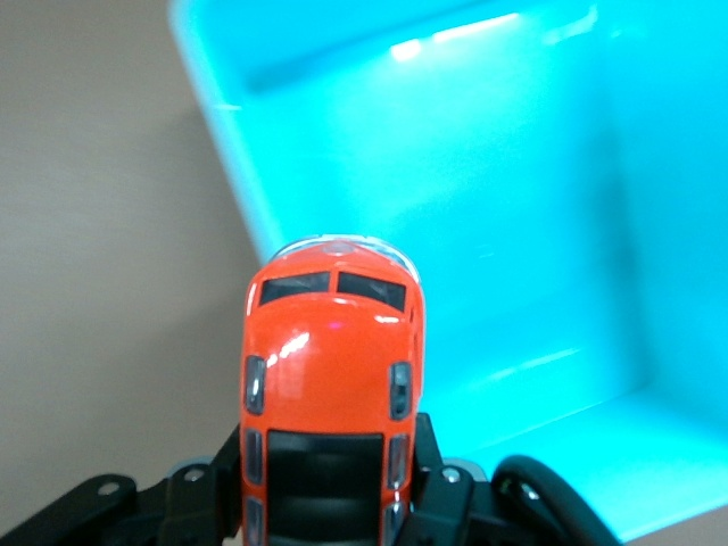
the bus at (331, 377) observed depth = 0.10 metres
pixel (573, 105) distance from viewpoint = 0.28 metres
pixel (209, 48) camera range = 0.17 metres
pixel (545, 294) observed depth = 0.31 metres
